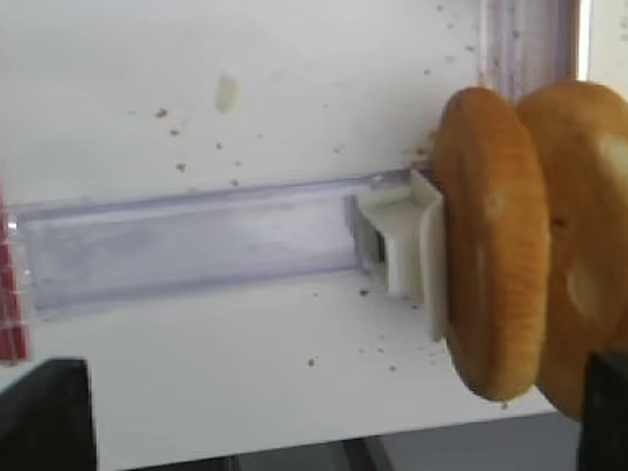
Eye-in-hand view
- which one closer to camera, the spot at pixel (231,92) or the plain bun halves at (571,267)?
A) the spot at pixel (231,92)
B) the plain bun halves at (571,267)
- B
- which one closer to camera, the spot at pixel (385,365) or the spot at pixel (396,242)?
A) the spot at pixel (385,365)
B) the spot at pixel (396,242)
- B
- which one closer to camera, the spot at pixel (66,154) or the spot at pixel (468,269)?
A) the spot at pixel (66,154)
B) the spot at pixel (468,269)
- B
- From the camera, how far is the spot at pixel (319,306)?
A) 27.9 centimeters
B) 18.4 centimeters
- A
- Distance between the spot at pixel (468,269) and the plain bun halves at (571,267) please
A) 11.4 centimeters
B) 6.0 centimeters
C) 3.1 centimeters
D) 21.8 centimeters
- C
